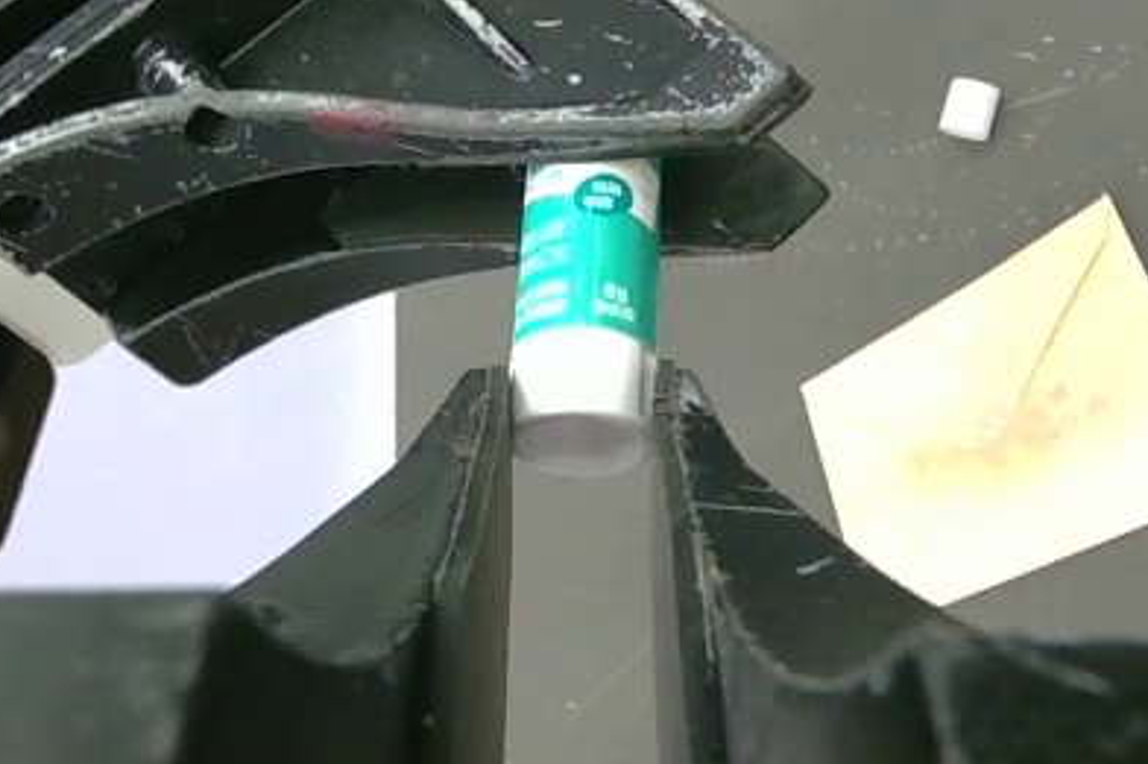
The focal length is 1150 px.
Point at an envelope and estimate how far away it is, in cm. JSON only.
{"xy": [1026, 425], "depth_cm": 42.5}
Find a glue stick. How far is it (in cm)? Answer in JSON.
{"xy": [593, 215], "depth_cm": 15.3}
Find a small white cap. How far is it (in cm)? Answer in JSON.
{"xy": [967, 112], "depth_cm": 46.5}
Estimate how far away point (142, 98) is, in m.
0.172
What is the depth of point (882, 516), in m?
0.469
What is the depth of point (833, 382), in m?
0.507
